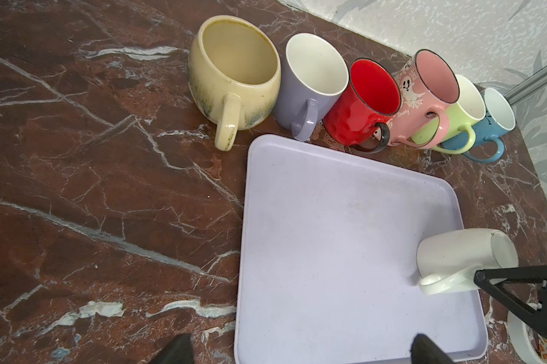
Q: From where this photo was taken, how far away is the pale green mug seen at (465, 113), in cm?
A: 39.8
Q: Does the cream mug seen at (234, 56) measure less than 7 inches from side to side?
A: yes
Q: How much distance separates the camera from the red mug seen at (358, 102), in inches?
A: 13.2
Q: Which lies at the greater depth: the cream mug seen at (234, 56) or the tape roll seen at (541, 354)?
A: tape roll
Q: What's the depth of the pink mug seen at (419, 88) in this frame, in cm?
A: 35.1
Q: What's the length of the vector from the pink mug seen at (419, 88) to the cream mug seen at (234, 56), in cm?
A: 24.6
